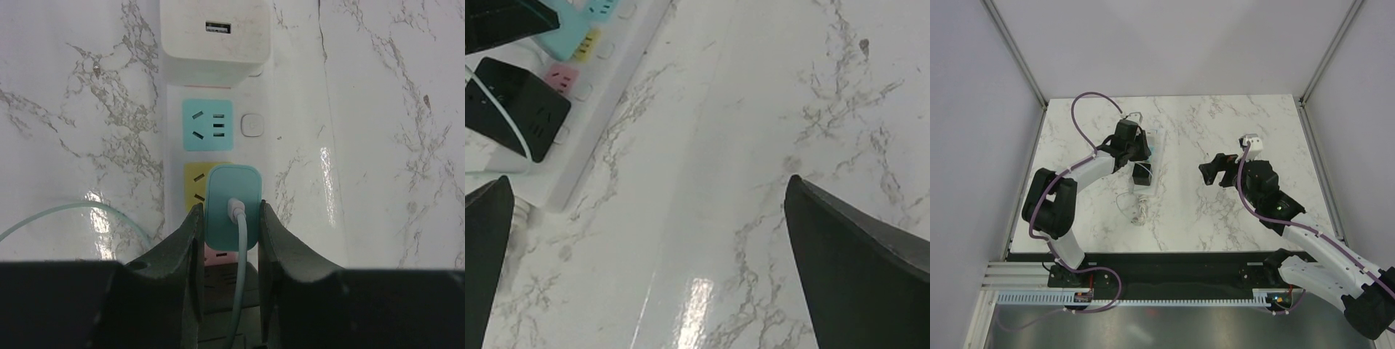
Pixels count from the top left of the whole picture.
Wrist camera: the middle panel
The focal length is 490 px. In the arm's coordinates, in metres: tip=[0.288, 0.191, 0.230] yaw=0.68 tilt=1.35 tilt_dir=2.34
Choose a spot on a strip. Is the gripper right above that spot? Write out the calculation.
Strip: at (631, 11)
Where the gripper would land: (777, 288)
Offset right in the picture ~ -0.093 m
Offset up in the picture ~ 0.236 m
Picture right, in the arm's axes = (cos(yaw), sin(yaw)) = (cos(0.68), sin(0.68)) = (0.778, 0.629)
Picture up, in the arm's axes = (-sin(yaw), cos(yaw)) = (-0.629, 0.778)
Move = offset right * picture right + offset up * picture up = -0.093 * (0.778, 0.629) + 0.236 * (-0.629, 0.778) = (-0.221, 0.125) m
Goal = tip + move = (0.288, 0.191) + (-0.221, 0.125) = (0.067, 0.316) m
Length of the move = sqrt((-0.221)**2 + 0.125**2) = 0.254 m
Lined up (within 0.02 m)? 0.254 >= 0.02, so no
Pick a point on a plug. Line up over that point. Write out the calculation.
Plug: at (564, 41)
Where the gripper would land: (777, 288)
Offset right in the picture ~ -0.139 m
Offset up in the picture ~ 0.197 m
Picture right, in the arm's axes = (cos(yaw), sin(yaw)) = (cos(0.68), sin(0.68)) = (0.778, 0.629)
Picture up, in the arm's axes = (-sin(yaw), cos(yaw)) = (-0.629, 0.778)
Move = offset right * picture right + offset up * picture up = -0.139 * (0.778, 0.629) + 0.197 * (-0.629, 0.778) = (-0.232, 0.066) m
Goal = tip + move = (0.288, 0.191) + (-0.232, 0.066) = (0.056, 0.257) m
Length of the move = sqrt((-0.232)**2 + 0.066**2) = 0.241 m
Lined up before moving (within 0.02 m)? 0.241 >= 0.02, so no
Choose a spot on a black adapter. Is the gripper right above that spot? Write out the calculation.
Black adapter: at (510, 107)
Where the gripper would land: (777, 288)
Offset right in the picture ~ -0.165 m
Offset up in the picture ~ 0.128 m
Picture right, in the arm's axes = (cos(yaw), sin(yaw)) = (cos(0.68), sin(0.68)) = (0.778, 0.629)
Picture up, in the arm's axes = (-sin(yaw), cos(yaw)) = (-0.629, 0.778)
Move = offset right * picture right + offset up * picture up = -0.165 * (0.778, 0.629) + 0.128 * (-0.629, 0.778) = (-0.209, -0.004) m
Goal = tip + move = (0.288, 0.191) + (-0.209, -0.004) = (0.079, 0.187) m
Length of the move = sqrt((-0.209)**2 + (-0.004)**2) = 0.209 m
Lined up (within 0.02 m)? 0.209 >= 0.02, so no
